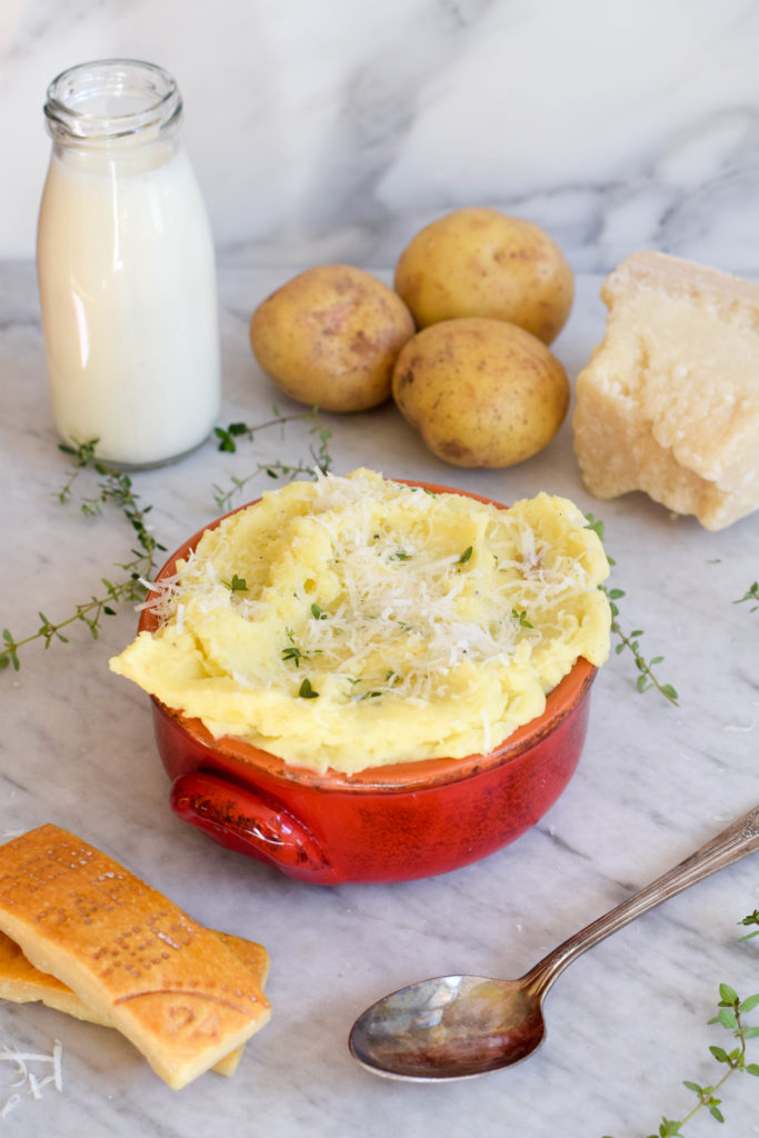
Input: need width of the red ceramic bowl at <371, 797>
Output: ~114 mm
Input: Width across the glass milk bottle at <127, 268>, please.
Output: ~62 mm
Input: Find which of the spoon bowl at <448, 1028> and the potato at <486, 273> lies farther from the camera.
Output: the potato
